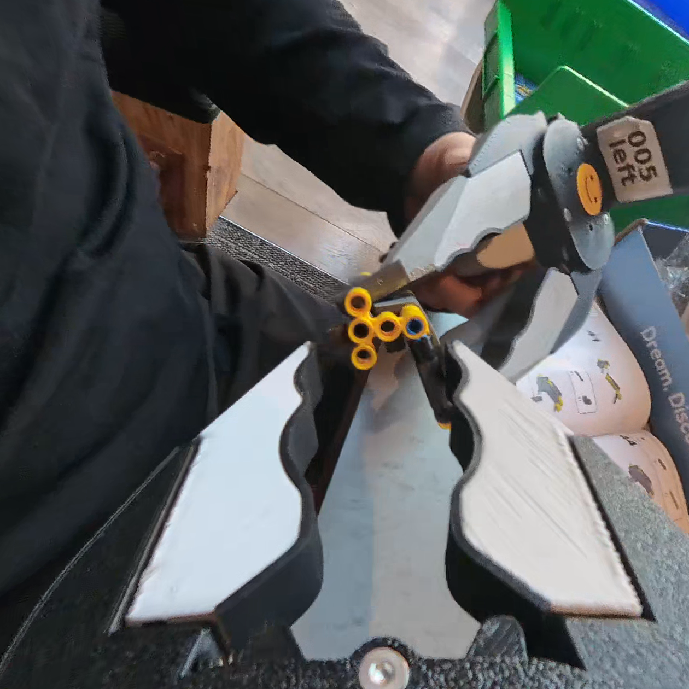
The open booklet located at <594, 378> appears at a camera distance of 30.9 centimetres.
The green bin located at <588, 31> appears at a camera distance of 47.5 centimetres.
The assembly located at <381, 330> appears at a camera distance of 13.6 centimetres.
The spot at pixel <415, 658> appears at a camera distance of 5.0 centimetres.
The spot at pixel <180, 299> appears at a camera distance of 26.3 centimetres.
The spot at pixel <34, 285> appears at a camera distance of 18.0 centimetres.
